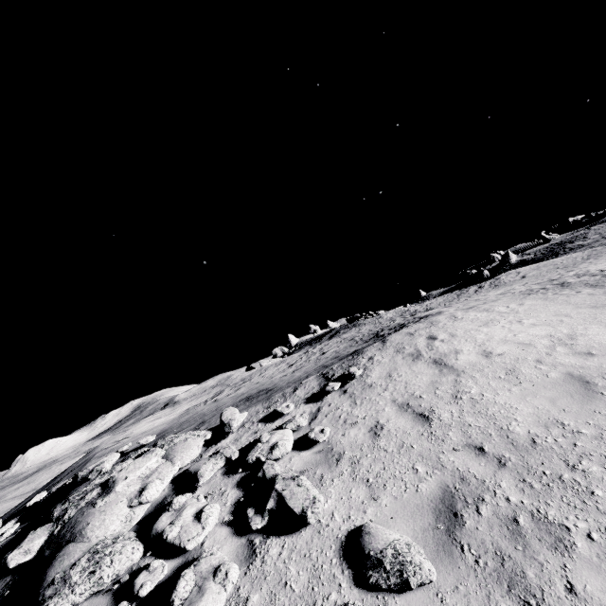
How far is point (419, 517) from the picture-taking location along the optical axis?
4379 millimetres

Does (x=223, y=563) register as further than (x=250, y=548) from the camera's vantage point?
No

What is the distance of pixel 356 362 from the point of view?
36.2 feet

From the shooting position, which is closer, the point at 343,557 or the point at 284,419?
the point at 343,557

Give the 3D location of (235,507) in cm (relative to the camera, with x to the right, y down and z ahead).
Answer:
(-131, 395, 586)

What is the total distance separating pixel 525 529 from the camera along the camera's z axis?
377cm

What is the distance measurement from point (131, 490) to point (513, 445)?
779 cm

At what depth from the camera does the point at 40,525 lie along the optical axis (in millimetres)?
7910

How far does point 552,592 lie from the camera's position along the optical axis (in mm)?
3121

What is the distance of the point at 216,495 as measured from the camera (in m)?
6.36

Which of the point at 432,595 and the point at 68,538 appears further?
the point at 68,538

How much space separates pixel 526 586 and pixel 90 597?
6478 mm

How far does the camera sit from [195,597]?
4121mm

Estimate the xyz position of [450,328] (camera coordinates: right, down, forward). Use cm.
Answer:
(569, 97, 1170)

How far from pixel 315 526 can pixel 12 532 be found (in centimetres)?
1066

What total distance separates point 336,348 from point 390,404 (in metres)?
17.1

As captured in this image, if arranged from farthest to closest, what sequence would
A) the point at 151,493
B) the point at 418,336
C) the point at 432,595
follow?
the point at 418,336
the point at 151,493
the point at 432,595

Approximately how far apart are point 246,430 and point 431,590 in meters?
6.07

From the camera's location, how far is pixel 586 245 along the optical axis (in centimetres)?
4347

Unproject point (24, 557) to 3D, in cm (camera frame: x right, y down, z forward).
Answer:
(-591, 539, 642)

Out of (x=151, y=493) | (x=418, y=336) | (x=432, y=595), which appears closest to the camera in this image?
(x=432, y=595)

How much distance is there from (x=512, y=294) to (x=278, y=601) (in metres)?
18.9

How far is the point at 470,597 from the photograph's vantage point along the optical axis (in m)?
3.31
